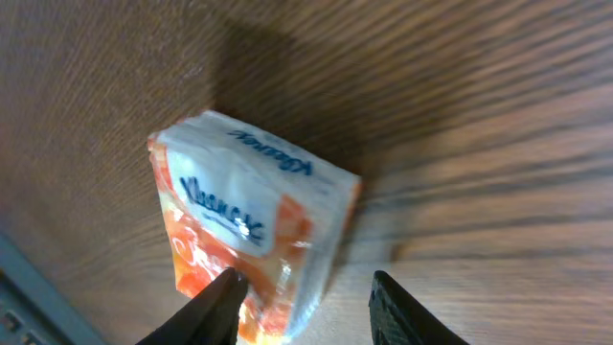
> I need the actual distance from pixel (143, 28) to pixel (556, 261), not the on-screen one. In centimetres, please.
13.0 cm
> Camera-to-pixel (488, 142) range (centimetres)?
6.6 cm
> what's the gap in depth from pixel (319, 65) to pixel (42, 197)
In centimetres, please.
16.6 cm
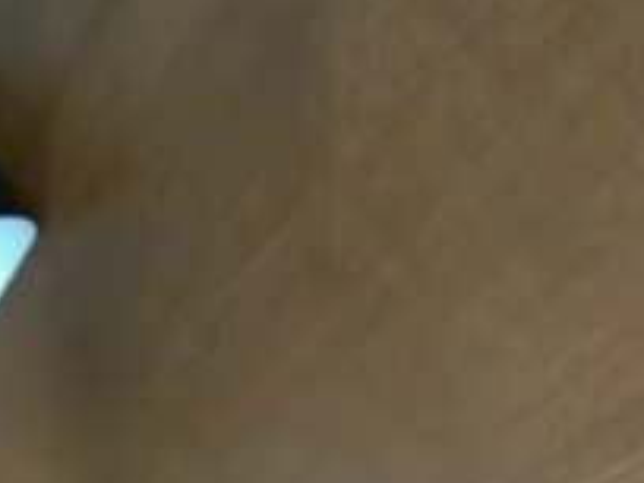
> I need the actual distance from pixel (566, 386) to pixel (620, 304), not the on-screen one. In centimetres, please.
3.9 cm
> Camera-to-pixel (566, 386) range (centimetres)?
37.7 cm
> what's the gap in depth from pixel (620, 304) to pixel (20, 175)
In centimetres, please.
16.0 cm
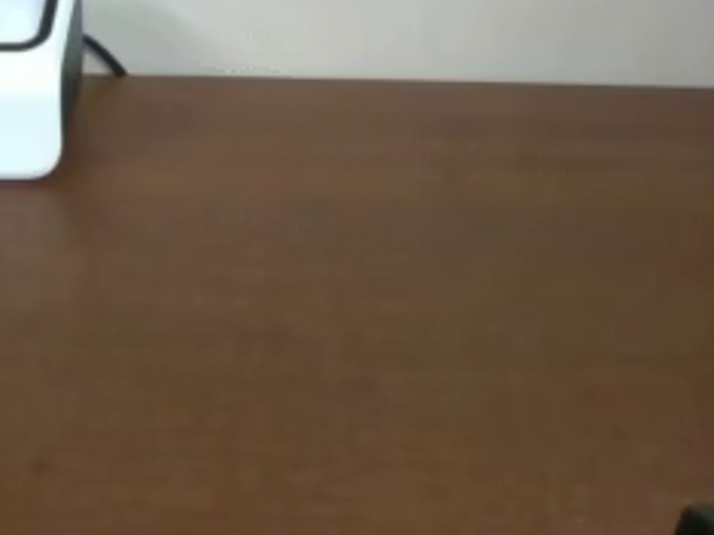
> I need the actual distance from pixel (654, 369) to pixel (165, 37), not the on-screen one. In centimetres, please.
35.7 cm
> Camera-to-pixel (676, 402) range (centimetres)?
39.1 cm
